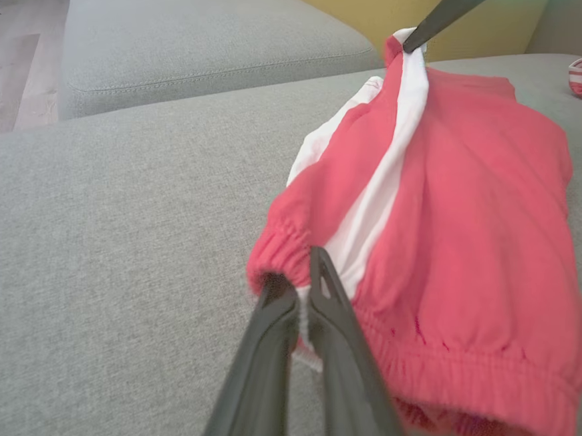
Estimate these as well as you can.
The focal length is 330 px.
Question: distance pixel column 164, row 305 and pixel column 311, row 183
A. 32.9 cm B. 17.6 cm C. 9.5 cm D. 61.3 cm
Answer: C.

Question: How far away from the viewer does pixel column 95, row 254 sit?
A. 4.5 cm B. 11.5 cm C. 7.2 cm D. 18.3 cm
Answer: D.

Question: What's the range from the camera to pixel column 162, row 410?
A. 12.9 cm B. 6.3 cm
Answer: A.

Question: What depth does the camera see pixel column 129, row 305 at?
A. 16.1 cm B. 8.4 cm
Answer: A.

